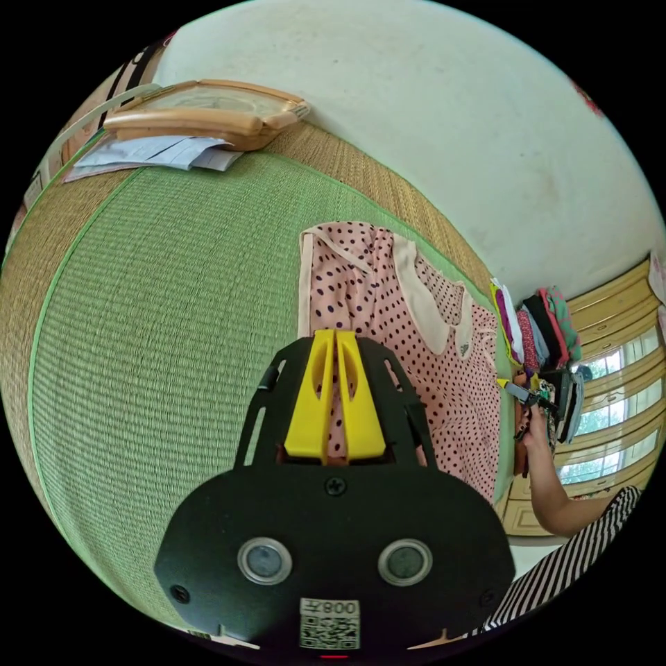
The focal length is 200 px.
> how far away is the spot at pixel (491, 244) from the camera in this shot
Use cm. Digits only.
61
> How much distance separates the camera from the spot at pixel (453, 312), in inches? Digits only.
14
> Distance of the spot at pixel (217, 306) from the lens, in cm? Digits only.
15
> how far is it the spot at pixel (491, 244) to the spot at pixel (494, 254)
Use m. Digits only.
0.07
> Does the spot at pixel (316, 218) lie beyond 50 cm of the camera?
No
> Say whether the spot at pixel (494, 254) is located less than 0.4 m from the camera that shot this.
No
